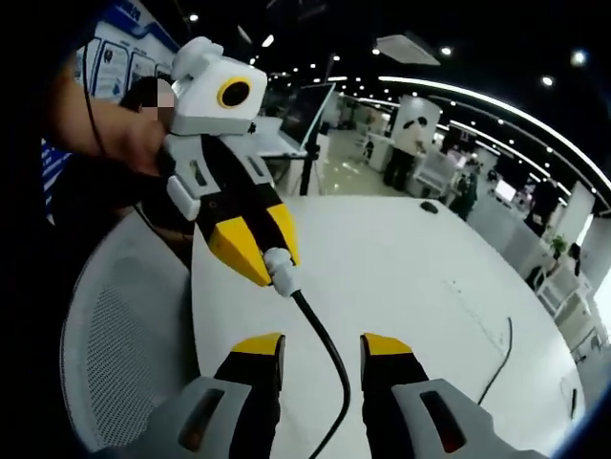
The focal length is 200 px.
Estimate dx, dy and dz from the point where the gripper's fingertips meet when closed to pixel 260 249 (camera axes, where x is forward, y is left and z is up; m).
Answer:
(0.007, 0.041, 0.054)

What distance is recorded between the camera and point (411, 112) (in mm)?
4285

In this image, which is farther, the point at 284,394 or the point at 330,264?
the point at 330,264

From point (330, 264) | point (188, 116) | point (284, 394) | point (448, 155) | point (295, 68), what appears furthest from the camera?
point (295, 68)

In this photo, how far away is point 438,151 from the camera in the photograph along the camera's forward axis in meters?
2.243

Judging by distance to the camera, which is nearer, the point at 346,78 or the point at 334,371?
the point at 334,371

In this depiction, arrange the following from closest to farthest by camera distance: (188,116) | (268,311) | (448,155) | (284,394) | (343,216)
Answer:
(188,116) → (284,394) → (268,311) → (343,216) → (448,155)

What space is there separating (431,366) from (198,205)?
15.92 inches

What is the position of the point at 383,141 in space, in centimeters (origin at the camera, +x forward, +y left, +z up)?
(360.8, -139.8, 195.8)

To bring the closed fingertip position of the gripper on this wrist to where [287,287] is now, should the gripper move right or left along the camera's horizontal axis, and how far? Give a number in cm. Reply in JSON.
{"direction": "left", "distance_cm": 2.0}

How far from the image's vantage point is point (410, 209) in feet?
2.627

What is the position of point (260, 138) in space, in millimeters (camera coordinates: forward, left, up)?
(698, 211, 385)

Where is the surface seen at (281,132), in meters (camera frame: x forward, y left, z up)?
(0.750, 0.138, 0.435)

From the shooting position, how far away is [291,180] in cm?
211.2

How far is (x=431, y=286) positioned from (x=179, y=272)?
1.834 feet

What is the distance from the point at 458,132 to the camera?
2381 millimetres

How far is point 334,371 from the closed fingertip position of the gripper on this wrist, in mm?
182

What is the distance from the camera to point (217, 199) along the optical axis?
0.116 meters

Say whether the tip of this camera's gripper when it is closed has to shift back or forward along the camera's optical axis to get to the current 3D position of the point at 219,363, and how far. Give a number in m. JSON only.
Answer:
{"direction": "forward", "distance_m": 0.092}

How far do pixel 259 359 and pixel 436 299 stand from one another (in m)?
0.462

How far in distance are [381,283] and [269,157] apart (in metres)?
0.450

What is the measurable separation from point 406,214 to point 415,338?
544 millimetres

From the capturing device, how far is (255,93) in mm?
122

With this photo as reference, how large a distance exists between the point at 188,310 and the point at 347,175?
11.520ft

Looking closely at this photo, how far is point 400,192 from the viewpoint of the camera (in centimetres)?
326.7

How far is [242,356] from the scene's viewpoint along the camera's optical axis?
75mm
